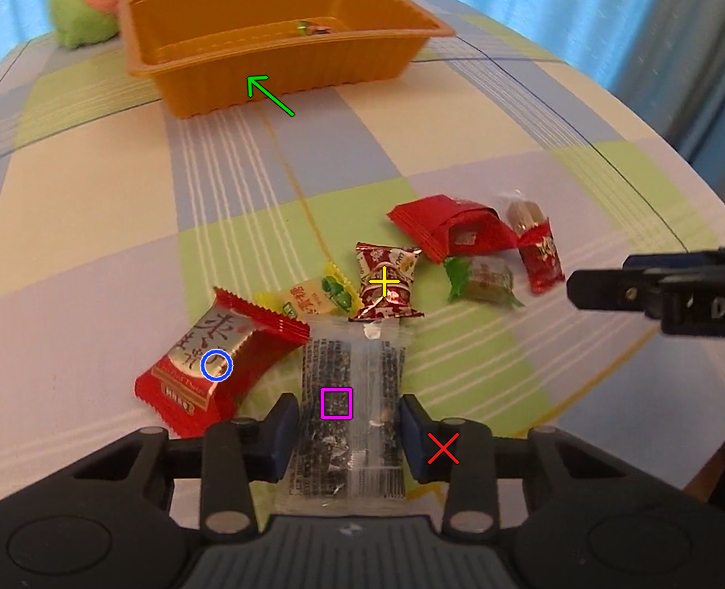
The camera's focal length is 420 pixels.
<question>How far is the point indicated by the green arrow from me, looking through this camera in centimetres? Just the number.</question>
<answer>26.7</answer>
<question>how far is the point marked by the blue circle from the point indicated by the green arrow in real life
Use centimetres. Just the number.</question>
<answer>22.3</answer>
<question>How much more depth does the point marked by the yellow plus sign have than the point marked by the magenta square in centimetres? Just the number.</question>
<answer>5.0</answer>
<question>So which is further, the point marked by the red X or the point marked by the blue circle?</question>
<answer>point marked by the blue circle</answer>
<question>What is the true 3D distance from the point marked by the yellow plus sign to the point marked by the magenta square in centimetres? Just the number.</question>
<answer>7.0</answer>
